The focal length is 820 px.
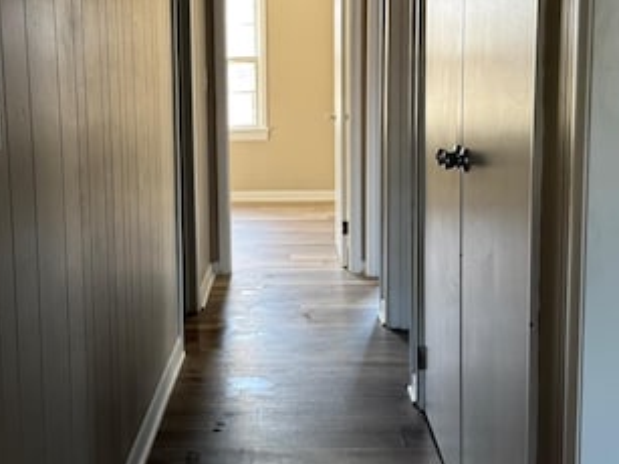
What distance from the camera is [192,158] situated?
421cm

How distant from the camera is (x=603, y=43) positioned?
4.18ft

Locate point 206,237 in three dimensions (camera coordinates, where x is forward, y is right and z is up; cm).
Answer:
(482, -61, -3)

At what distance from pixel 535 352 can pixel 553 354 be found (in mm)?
108

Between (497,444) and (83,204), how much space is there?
1.12 metres

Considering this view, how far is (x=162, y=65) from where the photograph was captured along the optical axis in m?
3.19

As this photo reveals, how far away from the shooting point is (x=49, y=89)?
1634 mm

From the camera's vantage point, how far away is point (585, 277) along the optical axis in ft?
4.36

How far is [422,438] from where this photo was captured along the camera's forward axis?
2.87 meters

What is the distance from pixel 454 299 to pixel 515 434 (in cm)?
71

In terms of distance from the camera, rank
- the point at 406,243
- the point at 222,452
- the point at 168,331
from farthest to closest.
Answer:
the point at 406,243
the point at 168,331
the point at 222,452

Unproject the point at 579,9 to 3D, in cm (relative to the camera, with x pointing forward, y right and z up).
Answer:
(129, 42, 35)

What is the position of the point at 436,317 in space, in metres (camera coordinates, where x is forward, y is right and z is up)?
(2.77, 0.41, -0.28)

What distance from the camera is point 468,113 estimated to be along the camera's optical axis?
7.15 feet

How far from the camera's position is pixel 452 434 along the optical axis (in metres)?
2.53

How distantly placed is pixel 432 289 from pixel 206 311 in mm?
1831

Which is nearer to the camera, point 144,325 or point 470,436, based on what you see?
point 470,436

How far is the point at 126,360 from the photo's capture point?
2.44 metres

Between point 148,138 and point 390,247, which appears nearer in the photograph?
point 148,138

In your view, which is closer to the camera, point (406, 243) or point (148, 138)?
point (148, 138)

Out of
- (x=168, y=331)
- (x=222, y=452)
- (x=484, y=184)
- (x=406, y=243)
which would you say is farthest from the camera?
(x=406, y=243)

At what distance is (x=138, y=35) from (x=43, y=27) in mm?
1112

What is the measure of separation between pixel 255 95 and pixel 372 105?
355 cm
